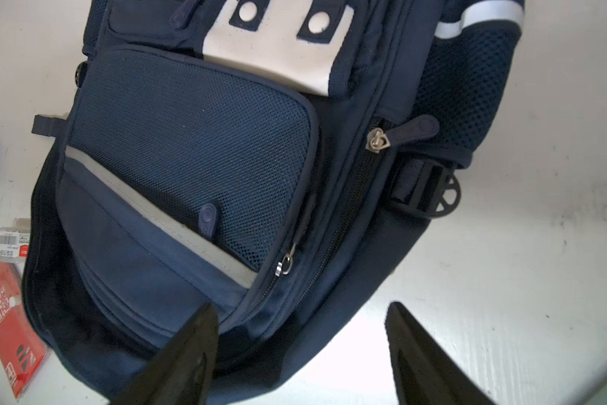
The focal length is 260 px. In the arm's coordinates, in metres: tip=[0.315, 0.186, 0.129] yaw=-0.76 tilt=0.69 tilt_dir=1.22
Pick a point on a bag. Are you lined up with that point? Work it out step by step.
Bag: at (291, 83)
Spot straight below the gripper: (329, 278)
Gap right in the image ≈ -0.018 m
Gap up in the image ≈ 0.111 m
Image right, in the arm's axes = (cos(yaw), sin(yaw)) = (cos(-0.76), sin(-0.76)) = (0.725, -0.689)
Image up, in the arm's axes = (-sin(yaw), cos(yaw)) = (0.689, 0.725)
Move = gap right × image right + gap up × image up = -0.018 × (0.725, -0.689) + 0.111 × (0.689, 0.725) = (0.063, 0.093) m
Goal = tip + move = (0.315, 0.186) + (0.063, 0.093) = (0.378, 0.279) m
Length of the move = √(0.063² + 0.093²) = 0.112 m
Lined up (within 0.02 m)? 0.112 ≥ 0.02, so no
